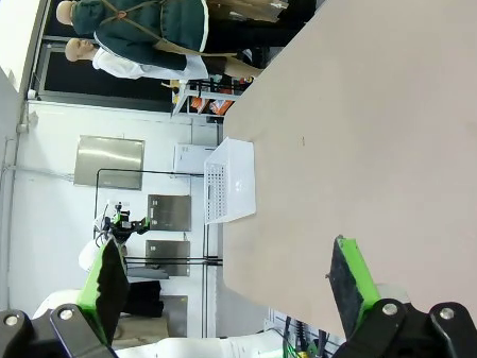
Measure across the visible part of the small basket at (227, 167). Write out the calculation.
True size ≈ 23.8 cm
Edge pixels: (227, 138), (230, 220)
Size in pixels = sqrt((230 - 227)^2 + (220 - 138)^2) = 82 px
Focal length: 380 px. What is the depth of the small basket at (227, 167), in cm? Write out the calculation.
Distance from the camera = focal length * true size / size in pixels = 380 * 23.8 / 82 = 110.3 cm
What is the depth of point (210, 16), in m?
2.303
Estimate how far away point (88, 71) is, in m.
4.450
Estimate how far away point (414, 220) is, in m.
0.431
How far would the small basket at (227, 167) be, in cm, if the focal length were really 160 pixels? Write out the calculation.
Distance from the camera = focal length * true size / size in pixels = 160 * 23.8 / 82 = 46.4 cm
